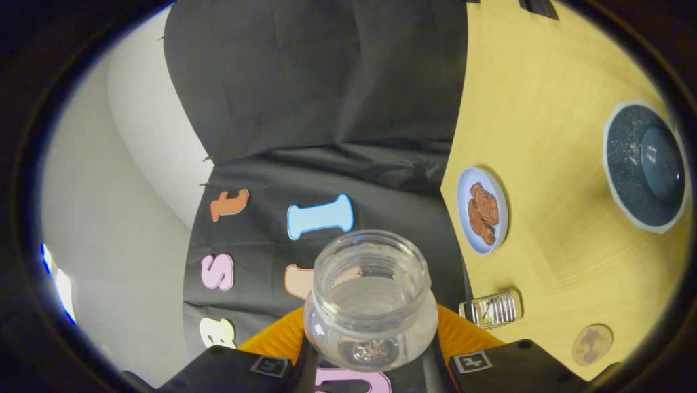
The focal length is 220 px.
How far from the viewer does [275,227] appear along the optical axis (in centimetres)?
97.5

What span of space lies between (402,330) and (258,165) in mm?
1366

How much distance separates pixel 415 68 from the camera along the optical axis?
0.755 m

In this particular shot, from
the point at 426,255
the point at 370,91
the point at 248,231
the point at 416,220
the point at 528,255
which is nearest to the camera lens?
the point at 528,255

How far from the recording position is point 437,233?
0.731m

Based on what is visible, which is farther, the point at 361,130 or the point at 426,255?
the point at 361,130

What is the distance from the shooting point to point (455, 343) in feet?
0.247

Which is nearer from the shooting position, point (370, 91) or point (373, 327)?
point (373, 327)

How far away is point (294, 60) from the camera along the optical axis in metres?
0.814

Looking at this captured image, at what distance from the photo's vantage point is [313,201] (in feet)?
3.283

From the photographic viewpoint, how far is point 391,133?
1055 mm

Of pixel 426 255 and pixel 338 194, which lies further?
pixel 338 194

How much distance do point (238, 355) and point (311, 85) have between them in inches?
43.27

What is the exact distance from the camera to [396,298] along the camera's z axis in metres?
0.092

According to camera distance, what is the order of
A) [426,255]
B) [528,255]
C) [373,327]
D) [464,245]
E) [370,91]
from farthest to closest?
[370,91]
[426,255]
[464,245]
[528,255]
[373,327]

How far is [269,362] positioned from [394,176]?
0.933 m

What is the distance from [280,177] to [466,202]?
37.98 inches

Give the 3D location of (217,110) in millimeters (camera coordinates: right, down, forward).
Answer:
(-817, -621, 1100)

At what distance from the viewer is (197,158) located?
61.36 inches

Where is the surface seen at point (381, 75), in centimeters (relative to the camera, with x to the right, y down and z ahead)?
(12.4, -60.0, 82.1)

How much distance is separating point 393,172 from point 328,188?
304 millimetres

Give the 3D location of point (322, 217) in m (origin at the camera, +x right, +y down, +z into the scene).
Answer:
(-0.109, 0.101, 0.922)

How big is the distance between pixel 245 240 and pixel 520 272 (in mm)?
1077
